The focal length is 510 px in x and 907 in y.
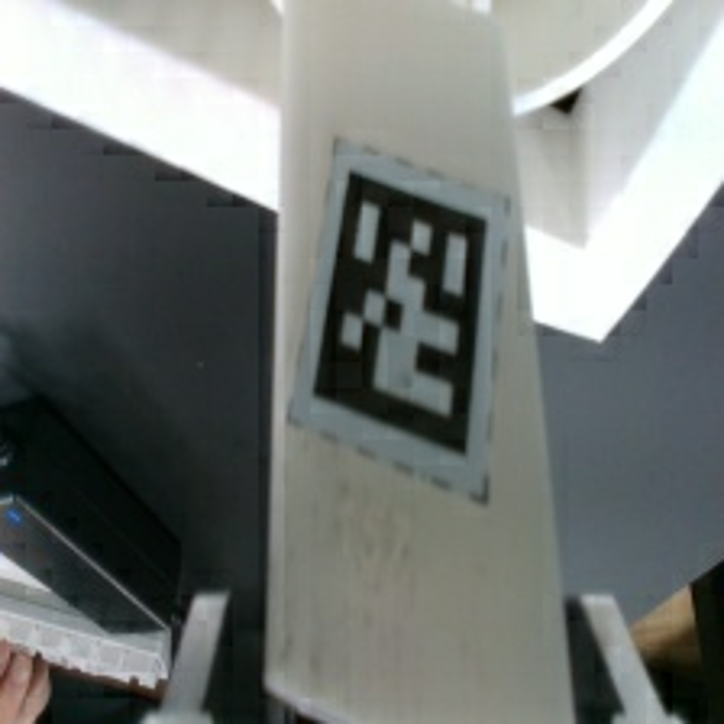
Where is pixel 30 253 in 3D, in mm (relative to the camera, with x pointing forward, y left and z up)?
(203, 133, 23)

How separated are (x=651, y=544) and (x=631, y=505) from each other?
32mm

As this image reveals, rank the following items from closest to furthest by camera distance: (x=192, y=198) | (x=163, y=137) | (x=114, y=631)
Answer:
(x=163, y=137) < (x=192, y=198) < (x=114, y=631)

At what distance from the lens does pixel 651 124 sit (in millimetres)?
116

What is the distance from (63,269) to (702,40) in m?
0.217

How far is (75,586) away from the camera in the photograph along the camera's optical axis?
0.297m

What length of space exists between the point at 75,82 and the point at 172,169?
0.055 meters

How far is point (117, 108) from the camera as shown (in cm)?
12.3

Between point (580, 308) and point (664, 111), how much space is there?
41 millimetres

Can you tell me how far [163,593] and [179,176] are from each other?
7.74 inches

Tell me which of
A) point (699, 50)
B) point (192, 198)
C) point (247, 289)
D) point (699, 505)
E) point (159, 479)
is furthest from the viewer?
point (159, 479)

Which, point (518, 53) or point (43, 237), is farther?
point (43, 237)

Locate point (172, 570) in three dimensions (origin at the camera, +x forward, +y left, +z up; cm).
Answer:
(32.8, 12.4, -7.7)

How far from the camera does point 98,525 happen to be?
0.282 metres

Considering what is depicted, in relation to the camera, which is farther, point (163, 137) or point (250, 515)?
point (250, 515)

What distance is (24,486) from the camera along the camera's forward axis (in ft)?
0.806

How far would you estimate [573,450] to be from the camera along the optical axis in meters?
0.242

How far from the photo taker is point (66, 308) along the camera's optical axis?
8.64 inches

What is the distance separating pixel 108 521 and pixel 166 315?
11.2cm

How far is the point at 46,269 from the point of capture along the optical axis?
207mm

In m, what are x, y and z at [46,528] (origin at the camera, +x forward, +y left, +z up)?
(0.259, 0.162, -0.049)

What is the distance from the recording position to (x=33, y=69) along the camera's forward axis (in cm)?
11.9

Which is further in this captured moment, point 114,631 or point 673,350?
point 114,631
